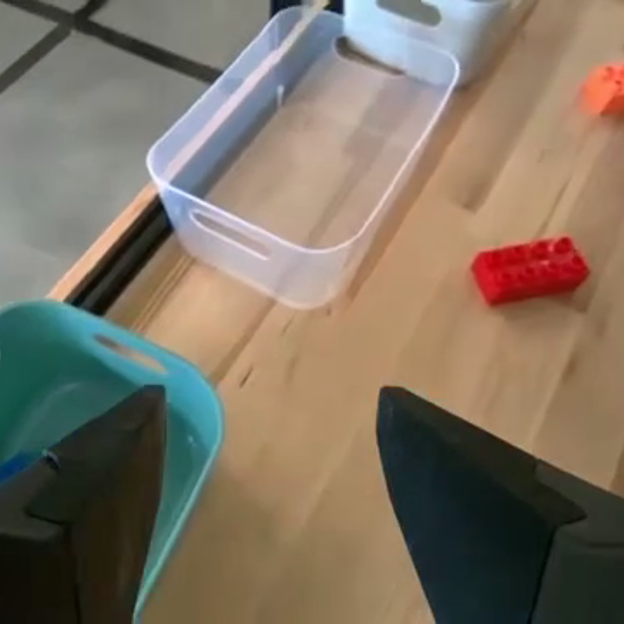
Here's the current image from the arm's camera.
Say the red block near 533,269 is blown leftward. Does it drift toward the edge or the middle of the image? the middle
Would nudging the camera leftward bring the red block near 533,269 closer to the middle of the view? no
